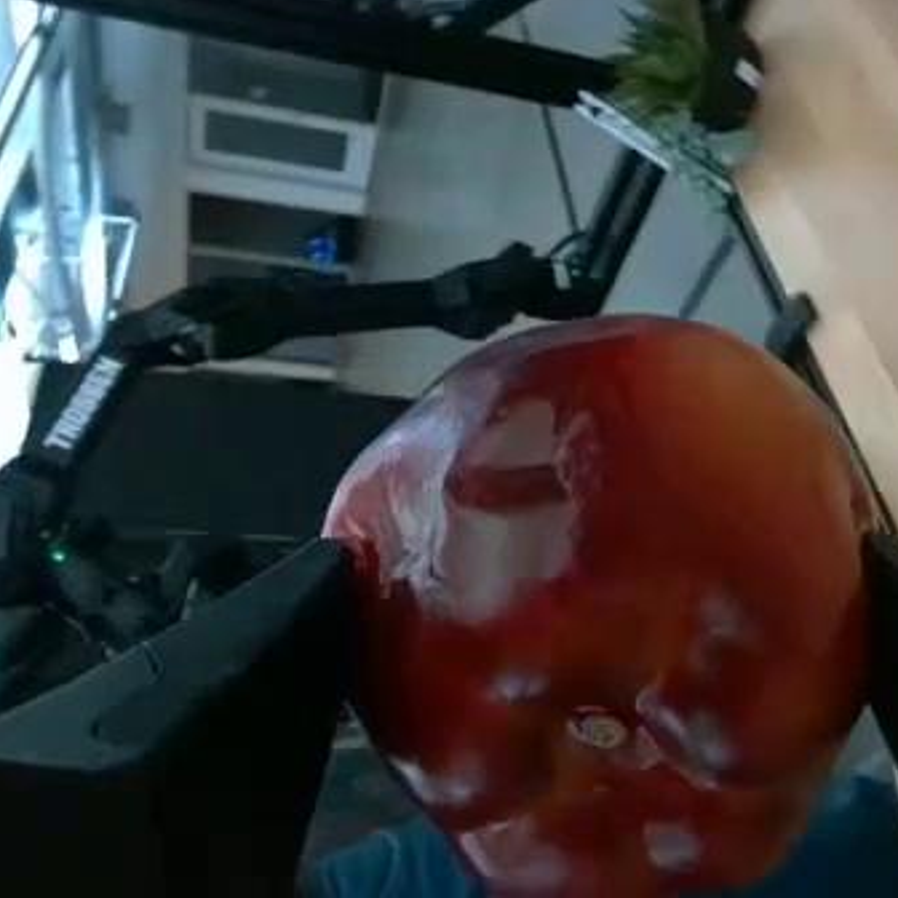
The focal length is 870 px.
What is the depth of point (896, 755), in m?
0.092
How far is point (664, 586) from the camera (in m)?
0.085
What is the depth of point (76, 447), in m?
0.664
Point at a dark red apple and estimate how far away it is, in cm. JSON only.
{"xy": [605, 591], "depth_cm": 8.5}
